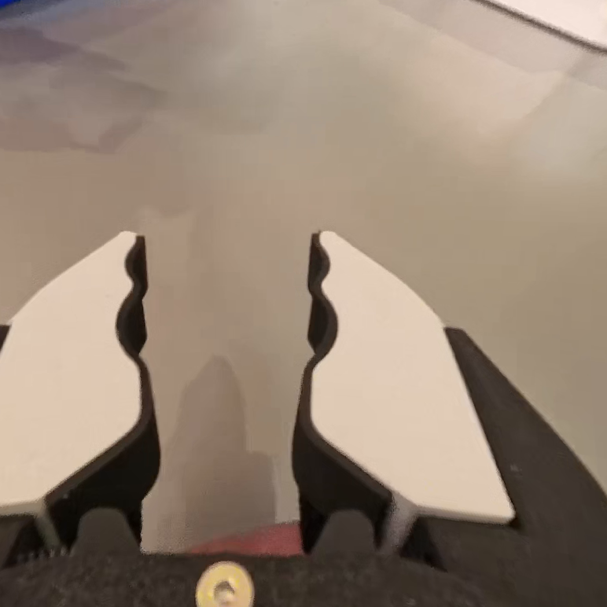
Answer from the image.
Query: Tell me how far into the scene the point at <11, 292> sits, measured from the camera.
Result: Roughly 0.19 m
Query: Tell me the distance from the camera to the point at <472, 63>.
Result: Roughly 0.34 m
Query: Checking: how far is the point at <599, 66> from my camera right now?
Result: Roughly 0.35 m
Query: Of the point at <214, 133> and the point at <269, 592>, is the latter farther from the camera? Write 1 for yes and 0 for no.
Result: 0
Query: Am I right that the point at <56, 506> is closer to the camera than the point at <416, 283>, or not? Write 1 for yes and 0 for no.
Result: 1
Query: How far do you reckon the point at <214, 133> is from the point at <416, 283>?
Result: Roughly 0.14 m
